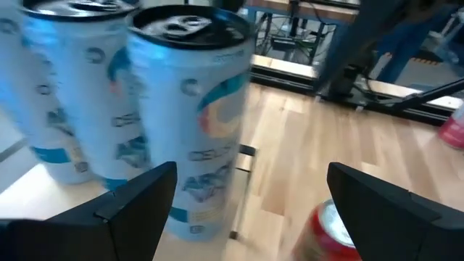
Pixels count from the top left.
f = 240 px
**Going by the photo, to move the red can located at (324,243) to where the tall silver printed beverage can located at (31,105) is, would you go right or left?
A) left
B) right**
A

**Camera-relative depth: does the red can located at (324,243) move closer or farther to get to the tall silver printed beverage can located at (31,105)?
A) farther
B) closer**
B

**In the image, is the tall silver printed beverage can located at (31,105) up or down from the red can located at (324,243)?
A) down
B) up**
B

